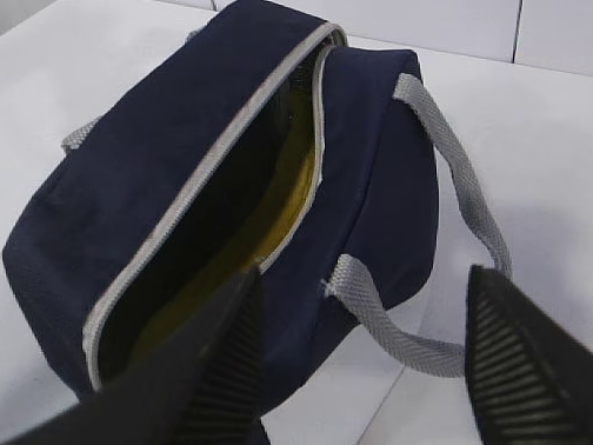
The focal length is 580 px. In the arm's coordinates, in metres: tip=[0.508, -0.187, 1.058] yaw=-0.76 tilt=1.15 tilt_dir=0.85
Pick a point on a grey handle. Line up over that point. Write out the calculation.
Grey handle: pixel (458, 177)
Where the gripper would land: below the image
Gap right in the image ≈ 0.046 m
Gap up in the image ≈ 0.149 m
Image right, in the arm's axes = (cos(yaw), sin(yaw)) = (cos(-0.76), sin(-0.76)) = (0.725, -0.689)
Image up, in the arm's axes = (-sin(yaw), cos(yaw)) = (0.689, 0.725)
Move = gap right × image right + gap up × image up = 0.046 × (0.725, -0.689) + 0.149 × (0.689, 0.725) = (0.136, 0.076) m
New position = tip + move = (0.508, -0.187) + (0.136, 0.076) = (0.644, -0.111) m
Length of the move = √(0.136² + 0.076²) = 0.156 m
Lined up before the move (within 0.02 m)? 0.156 ≥ 0.02, so no
